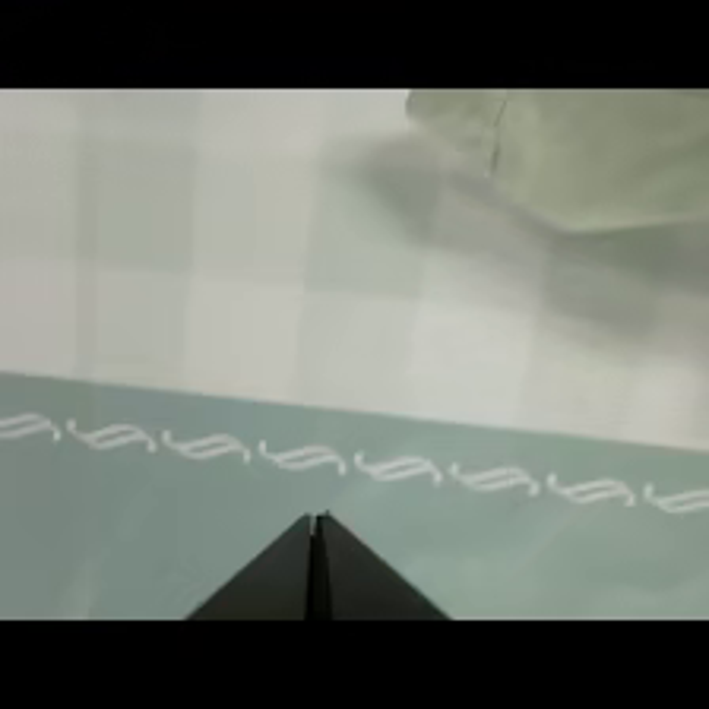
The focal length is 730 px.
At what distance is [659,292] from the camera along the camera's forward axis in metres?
0.25

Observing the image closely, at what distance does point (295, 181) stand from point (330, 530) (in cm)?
12.1

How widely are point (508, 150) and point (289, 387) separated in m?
0.11

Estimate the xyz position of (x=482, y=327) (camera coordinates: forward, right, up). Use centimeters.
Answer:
(25.5, 6.2, 2.3)

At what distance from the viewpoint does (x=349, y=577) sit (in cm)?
15.0

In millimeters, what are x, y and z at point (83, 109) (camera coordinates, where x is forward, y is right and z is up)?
(235, -72, 92)

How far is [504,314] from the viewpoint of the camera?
254mm

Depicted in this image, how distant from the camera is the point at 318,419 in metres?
0.27

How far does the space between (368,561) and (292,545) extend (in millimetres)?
20

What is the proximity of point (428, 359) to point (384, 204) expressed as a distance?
5.7cm

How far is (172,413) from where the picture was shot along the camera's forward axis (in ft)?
0.89

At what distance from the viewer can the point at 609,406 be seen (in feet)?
0.86

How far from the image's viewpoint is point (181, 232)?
0.25 meters

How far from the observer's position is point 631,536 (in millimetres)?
277

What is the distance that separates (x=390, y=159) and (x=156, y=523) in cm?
16.0

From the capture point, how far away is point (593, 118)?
0.23 m

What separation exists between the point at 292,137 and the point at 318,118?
0.01 m

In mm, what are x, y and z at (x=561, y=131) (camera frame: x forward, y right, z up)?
(233, 81, 84)
